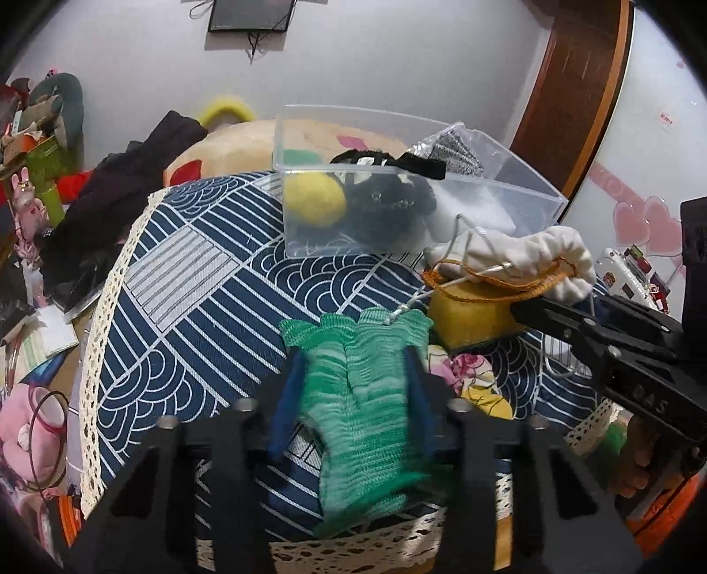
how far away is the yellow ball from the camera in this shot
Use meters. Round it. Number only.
0.15
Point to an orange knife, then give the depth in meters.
no orange knife visible
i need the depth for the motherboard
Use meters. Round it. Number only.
not in frame
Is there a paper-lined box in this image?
no
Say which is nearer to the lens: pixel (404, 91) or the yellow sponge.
yellow sponge
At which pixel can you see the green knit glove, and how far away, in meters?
(366, 397), 0.10 m
